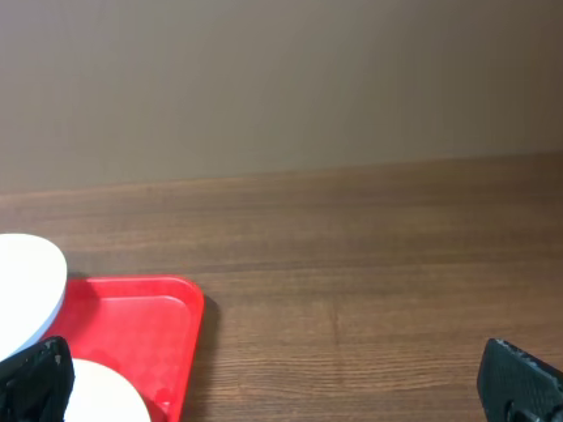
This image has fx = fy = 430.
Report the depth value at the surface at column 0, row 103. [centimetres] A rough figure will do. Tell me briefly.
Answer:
From the viewpoint of this photo, the surface at column 0, row 103 is 55 cm away.
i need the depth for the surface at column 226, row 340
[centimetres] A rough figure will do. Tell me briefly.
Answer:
The depth of the surface at column 226, row 340 is 35 cm.
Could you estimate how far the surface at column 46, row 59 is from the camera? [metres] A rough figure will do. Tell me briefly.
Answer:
The camera is separated from the surface at column 46, row 59 by 0.53 m.
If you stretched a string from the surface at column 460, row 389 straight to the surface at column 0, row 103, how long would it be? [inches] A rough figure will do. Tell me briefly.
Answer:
The surface at column 460, row 389 and the surface at column 0, row 103 are 25 in apart.
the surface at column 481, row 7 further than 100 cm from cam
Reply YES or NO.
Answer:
NO.
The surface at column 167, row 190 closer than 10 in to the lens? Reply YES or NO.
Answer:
NO.
